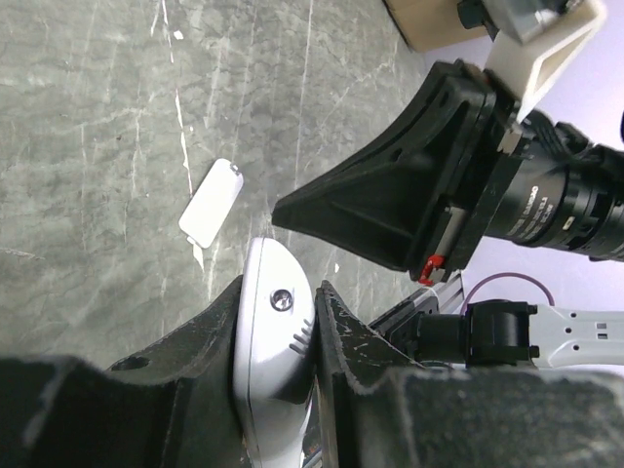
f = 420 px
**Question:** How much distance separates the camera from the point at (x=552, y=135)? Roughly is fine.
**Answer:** The camera sees the point at (x=552, y=135) at a depth of 20cm.

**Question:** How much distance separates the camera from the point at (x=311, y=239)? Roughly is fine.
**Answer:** The camera sees the point at (x=311, y=239) at a depth of 38cm.

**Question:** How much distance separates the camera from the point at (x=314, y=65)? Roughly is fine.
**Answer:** The camera sees the point at (x=314, y=65) at a depth of 42cm.

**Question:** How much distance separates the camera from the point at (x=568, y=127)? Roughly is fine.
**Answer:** The camera sees the point at (x=568, y=127) at a depth of 21cm.

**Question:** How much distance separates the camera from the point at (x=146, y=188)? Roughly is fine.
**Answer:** The camera sees the point at (x=146, y=188) at a depth of 24cm.

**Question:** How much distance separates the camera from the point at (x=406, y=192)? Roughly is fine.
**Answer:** The camera sees the point at (x=406, y=192) at a depth of 21cm.

